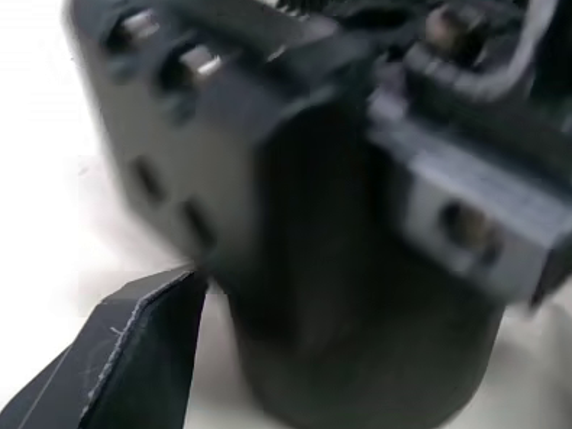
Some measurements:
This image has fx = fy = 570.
<question>How far from the camera would you say the point at 138,299 is?</question>
<answer>Around 7.7 cm.</answer>
<question>Please give distance of the point at 368,193 from the point at 152,21.</question>
<answer>The distance is about 3.1 cm.</answer>
<question>From the camera, how far is the point at 152,21?</question>
<answer>Around 6.6 cm.</answer>
<question>What's the camera depth reading for the point at 510,145?</question>
<answer>I'd say 5.3 cm.</answer>
<question>depth check: the point at 355,419 vs the point at 368,193, which is farther</question>
<answer>The point at 355,419 is farther.</answer>
<question>Find the distance between the point at 123,307 and the camera.</question>
<answer>I'd estimate 7.5 cm.</answer>
